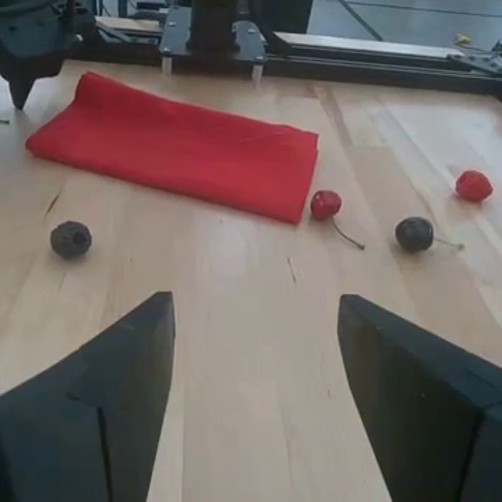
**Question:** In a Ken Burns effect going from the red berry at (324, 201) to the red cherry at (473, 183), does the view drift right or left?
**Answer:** Right.

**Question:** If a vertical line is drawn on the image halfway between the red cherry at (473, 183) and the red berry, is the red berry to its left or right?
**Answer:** Left.

